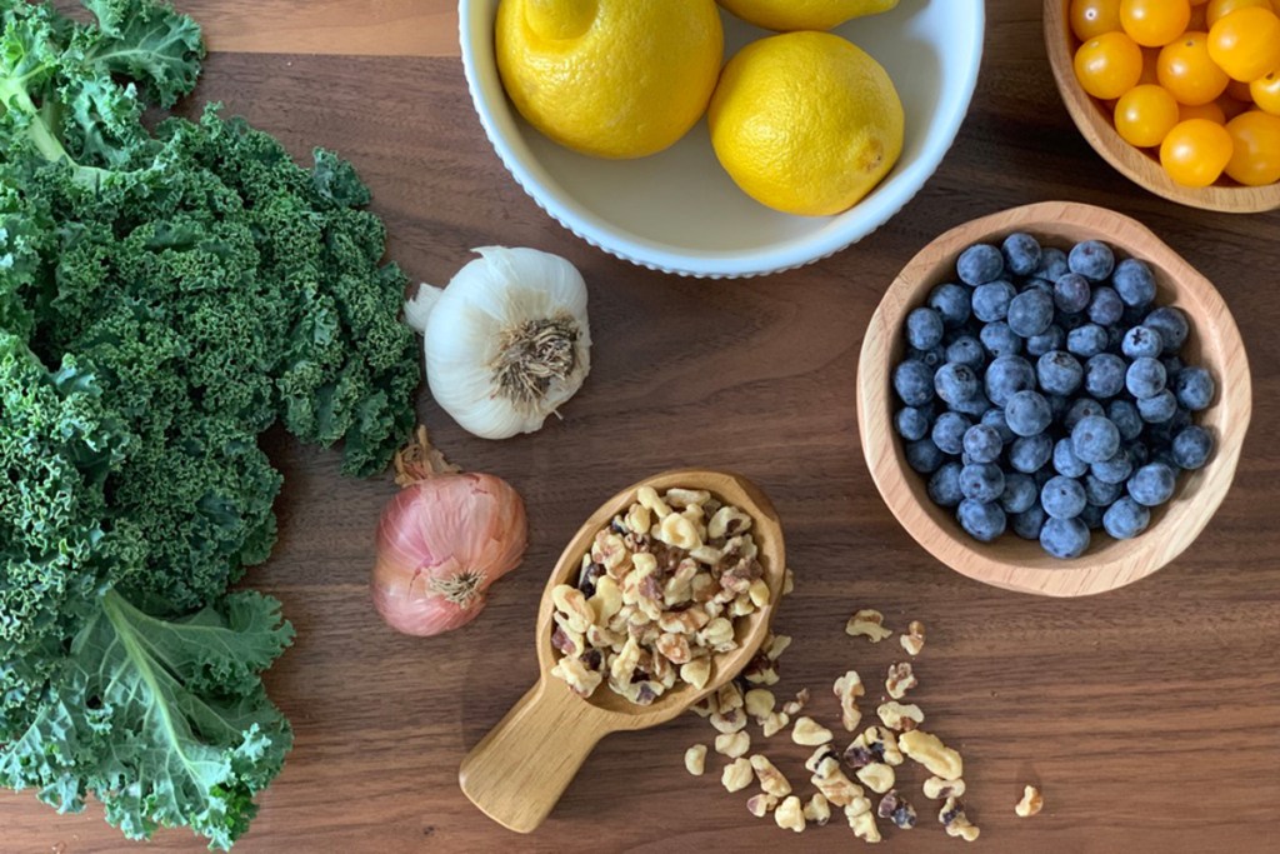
**Question:** Compute the depth of the point at 1114,293 in camera coordinates. Measure in metres. Roughly is fine. Answer in JSON.
**Answer:** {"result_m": 0.57}

**Question:** what depth is the garlic papery skin @ 504,340 at
Measure in metres. Roughly is fine. Answer in JSON.
**Answer:** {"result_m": 0.59}

**Question:** At what distance from the camera does the wooden bowl @ 1011,548 appear (metres)? Roughly is fine. Answer in JSON.
**Answer:** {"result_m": 0.58}

**Question:** Is the gap between the camera and the yellow lemon @ 805,121 smaller than 0.81 m? Answer in JSON.
**Answer:** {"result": true}

